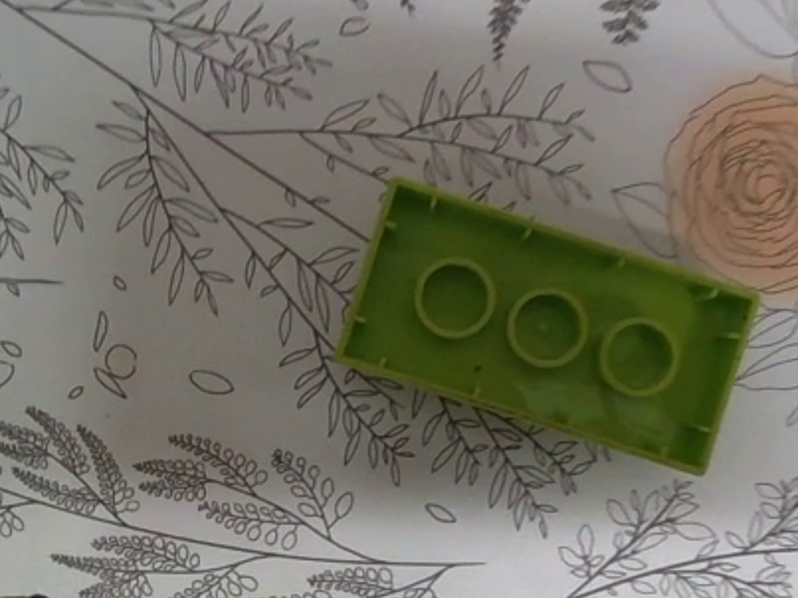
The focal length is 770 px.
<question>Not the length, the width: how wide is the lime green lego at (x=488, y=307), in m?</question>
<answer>0.031 meters.</answer>
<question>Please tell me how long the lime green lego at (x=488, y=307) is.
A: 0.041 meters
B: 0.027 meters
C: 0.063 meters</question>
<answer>C</answer>
